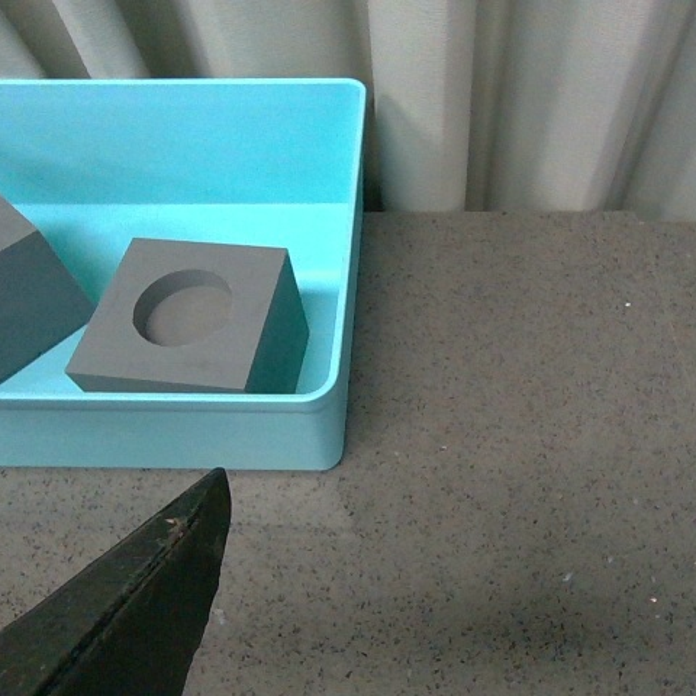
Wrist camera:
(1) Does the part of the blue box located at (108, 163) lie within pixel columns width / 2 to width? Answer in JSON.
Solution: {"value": "no"}
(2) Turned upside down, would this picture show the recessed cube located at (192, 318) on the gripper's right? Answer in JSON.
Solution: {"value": "yes"}
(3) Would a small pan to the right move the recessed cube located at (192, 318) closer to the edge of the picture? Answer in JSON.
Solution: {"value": "yes"}
